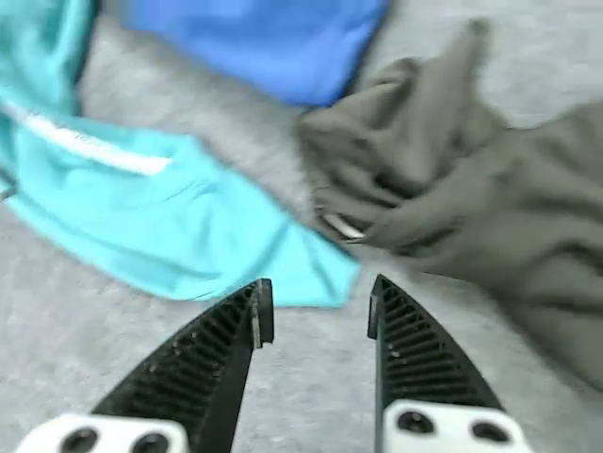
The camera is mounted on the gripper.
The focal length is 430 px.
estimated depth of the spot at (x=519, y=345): 10.7 in.
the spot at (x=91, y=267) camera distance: 10.5 in.
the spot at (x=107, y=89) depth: 10.2 in.
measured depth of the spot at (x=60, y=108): 9.8 in.
